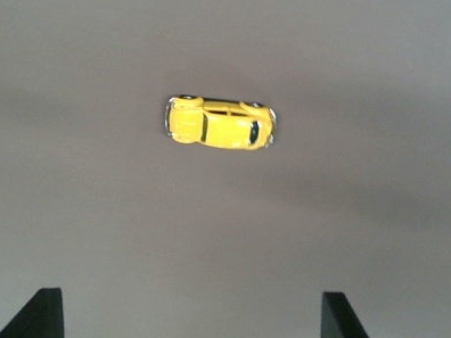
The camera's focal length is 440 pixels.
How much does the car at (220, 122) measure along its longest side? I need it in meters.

0.111 meters.

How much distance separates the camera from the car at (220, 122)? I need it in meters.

0.430 meters.

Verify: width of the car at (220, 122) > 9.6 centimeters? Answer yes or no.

No.

